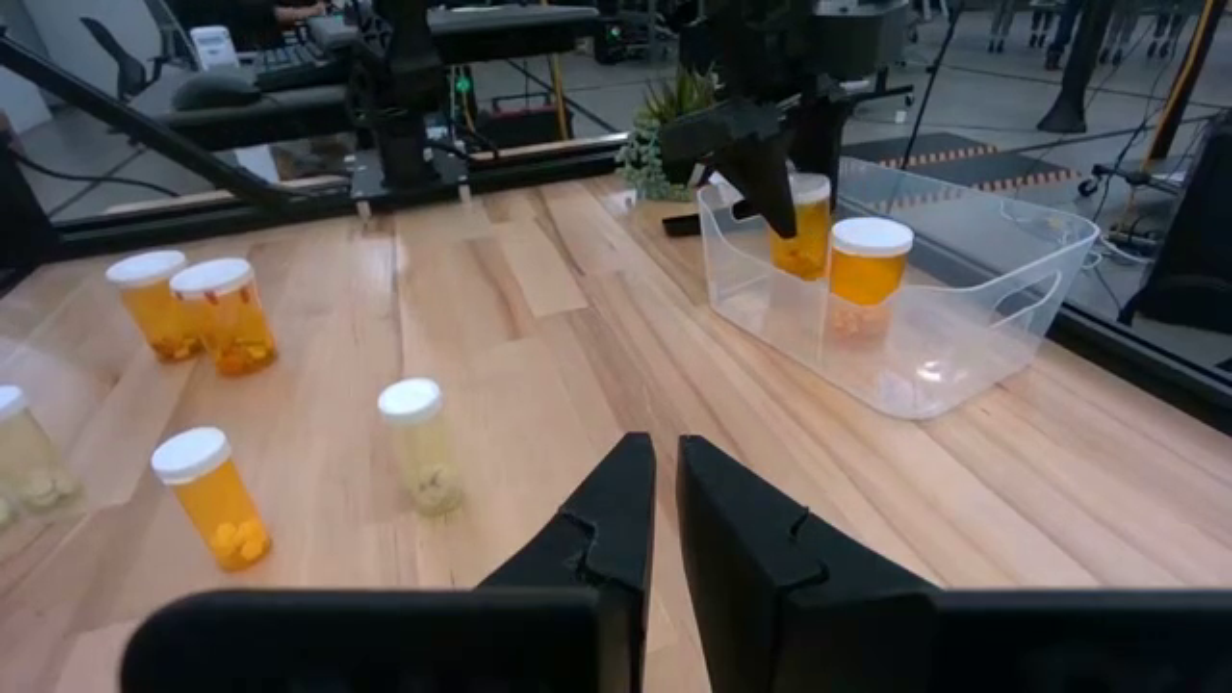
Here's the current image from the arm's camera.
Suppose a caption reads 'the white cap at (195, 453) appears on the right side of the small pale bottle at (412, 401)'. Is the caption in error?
yes
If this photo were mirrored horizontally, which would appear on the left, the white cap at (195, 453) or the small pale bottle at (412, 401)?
the small pale bottle
